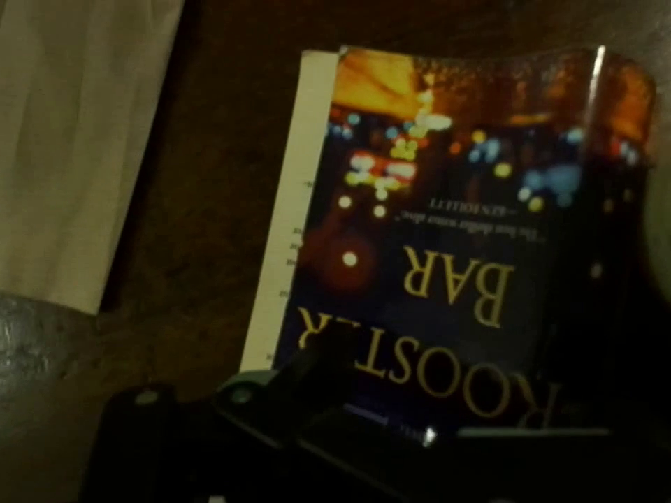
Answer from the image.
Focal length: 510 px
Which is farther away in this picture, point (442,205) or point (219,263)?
Point (219,263).
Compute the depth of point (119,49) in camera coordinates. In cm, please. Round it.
22 centimeters.
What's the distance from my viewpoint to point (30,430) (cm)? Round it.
23 centimeters.
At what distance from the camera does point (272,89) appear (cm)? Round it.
20 centimeters.
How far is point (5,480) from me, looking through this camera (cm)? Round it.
23 centimeters.
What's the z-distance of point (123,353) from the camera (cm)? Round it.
21 centimeters.
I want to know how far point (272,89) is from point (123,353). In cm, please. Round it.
12 centimeters.
